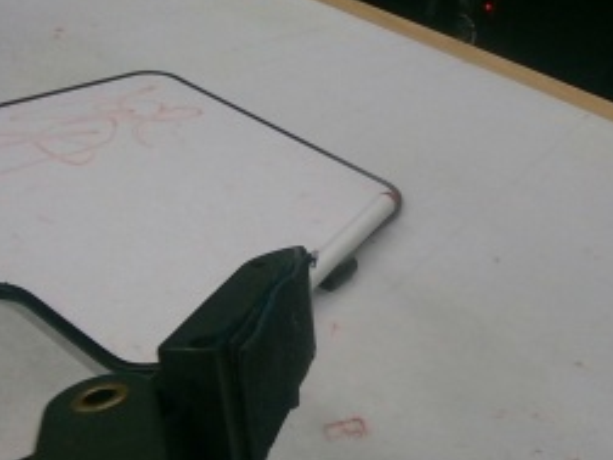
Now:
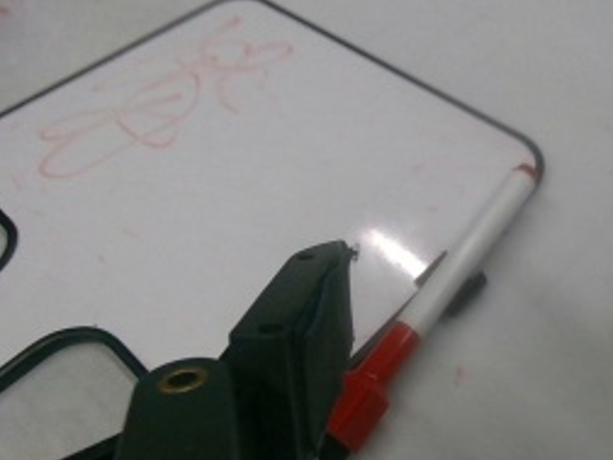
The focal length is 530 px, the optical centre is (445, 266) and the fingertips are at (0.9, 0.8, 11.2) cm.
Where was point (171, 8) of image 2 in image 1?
[90, 73]
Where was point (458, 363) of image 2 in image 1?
[333, 320]
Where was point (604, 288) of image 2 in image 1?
[446, 280]
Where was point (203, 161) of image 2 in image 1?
[118, 177]
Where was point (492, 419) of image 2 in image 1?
[360, 356]
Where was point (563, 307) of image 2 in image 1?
[414, 289]
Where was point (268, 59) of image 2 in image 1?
[181, 116]
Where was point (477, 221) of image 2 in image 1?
[350, 229]
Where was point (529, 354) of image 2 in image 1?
[388, 316]
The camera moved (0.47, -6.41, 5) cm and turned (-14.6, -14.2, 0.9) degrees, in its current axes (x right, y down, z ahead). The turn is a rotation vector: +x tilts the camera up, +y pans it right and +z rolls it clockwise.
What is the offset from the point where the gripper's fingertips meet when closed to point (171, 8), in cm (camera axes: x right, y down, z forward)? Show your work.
Match in image 1: (90, 73)
Lens distortion: small
Corrected for the turn = (90, 73) rotated by (14.6, 14.2, -0.9) degrees = (222, -56)
Parallax in y = -56 − 8 = -64 px
Pixels from centre = -56 − 266 = -322 px
Depth = (focal length × move down − pixels from centre × move ahead) / parallax = (530 × (-6.41) − (-322) × 5) / (-64) = (-3397.3 − (-1610)) / (-64) = -1787.3 / (-64) = 27.9 cm
Right of the camera ≈ -14.5 cm
Down from the camera ≈ -13.8 cm
Offset = (right, down, depth) − fingertips = (-14.5, -13.8, 27.9) − (0.9, 0.8, 11.2) = (-15.4, -14.6, 16.7) cm
Between the fingers? no
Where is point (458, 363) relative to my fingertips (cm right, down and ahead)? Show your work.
Match in image 1: (333, 320)
Lens distortion: small
Corrected for the turn = (333, 320) rotated by (14.6, 14.2, -0.9) degrees = (466, 184)
Parallax in y = 184 − 363 = -179 px
Pixels from centre = 184 − 266 = -82 px
Depth = (focal length × move down − pixels from centre × move ahead) / parallax = (530 × (-6.41) − (-82) × 5) / (-179) = (-3397.3 − (-410)) / (-179) = -2987.3 / (-179) = 16.7 cm
Right of the camera = (x − centre x) × depth / focal length = (458 − 445) × 16.7 / 530 = 0.4 cm
Down from the camera = (y − centre y) × depth / focal length = (363 − 266) × 16.7 / 530 = 3.1 cm
Offset = (right, down, depth) − fingertips = (0.4, 3.1, 16.7) − (0.9, 0.8, 11.2) = (-0.5, 2.3, 5.5) cm
Between the fingers? no
